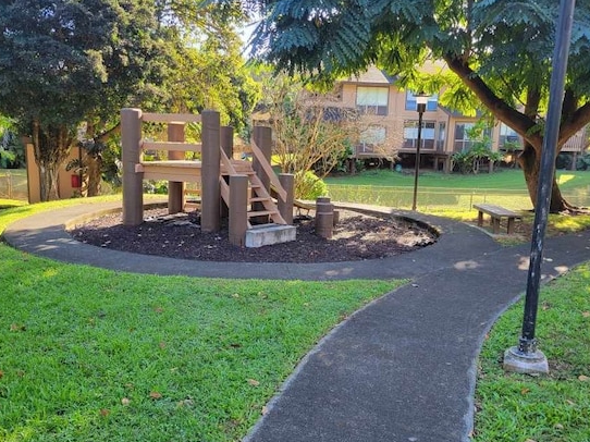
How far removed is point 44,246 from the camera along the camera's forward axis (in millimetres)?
6854

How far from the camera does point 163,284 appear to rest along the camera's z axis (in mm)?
5131

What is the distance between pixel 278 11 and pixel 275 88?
9.35 metres

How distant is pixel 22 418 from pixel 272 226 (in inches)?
213

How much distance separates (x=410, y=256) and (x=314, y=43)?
11.3ft

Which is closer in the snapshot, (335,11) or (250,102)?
(335,11)

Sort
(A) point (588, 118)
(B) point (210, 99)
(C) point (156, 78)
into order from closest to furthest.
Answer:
(A) point (588, 118)
(C) point (156, 78)
(B) point (210, 99)

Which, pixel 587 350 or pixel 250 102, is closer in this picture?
pixel 587 350

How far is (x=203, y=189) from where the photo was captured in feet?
25.7

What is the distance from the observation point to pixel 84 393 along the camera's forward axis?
2.95 m

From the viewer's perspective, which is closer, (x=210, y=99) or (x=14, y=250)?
(x=14, y=250)

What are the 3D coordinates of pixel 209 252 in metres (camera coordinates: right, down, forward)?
(-1.24, 0.45, 6.92)

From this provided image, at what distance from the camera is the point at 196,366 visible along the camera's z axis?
3.34 meters

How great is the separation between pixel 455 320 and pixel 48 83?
10.5 metres

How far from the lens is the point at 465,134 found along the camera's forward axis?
34.7 metres

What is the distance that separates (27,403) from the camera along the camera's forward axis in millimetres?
2840

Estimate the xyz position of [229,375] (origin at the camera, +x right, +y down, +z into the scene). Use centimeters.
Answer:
(-45, 105, 323)

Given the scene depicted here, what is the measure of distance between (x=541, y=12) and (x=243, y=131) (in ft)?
51.9

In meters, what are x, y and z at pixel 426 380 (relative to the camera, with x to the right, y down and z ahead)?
(0.89, 1.08, 3.22)

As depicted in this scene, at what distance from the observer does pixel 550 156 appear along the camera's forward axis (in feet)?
10.7

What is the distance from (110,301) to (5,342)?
1026mm

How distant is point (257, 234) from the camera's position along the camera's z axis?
24.0 feet

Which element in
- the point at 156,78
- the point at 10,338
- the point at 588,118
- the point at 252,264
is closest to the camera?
the point at 10,338
